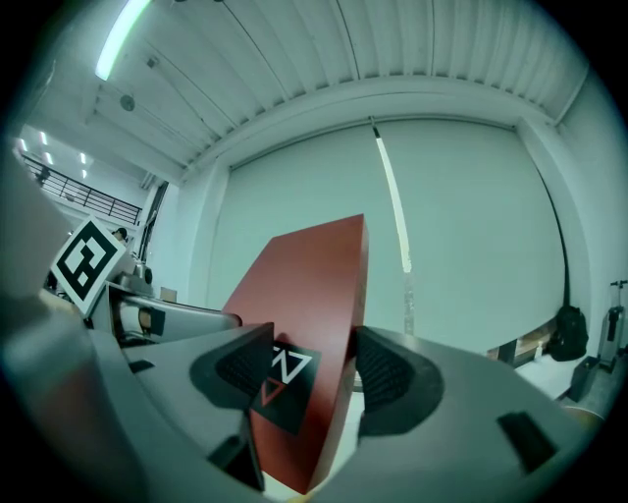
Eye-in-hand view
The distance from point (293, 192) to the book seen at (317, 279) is 118 centimetres.
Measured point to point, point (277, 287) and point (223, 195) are 191 centimetres apart.
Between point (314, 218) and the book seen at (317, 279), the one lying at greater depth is point (314, 218).
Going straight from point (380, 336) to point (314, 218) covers 101 centimetres.
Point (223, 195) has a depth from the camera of 153 centimetres.
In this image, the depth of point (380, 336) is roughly 7 centimetres.
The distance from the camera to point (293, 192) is 116 centimetres.
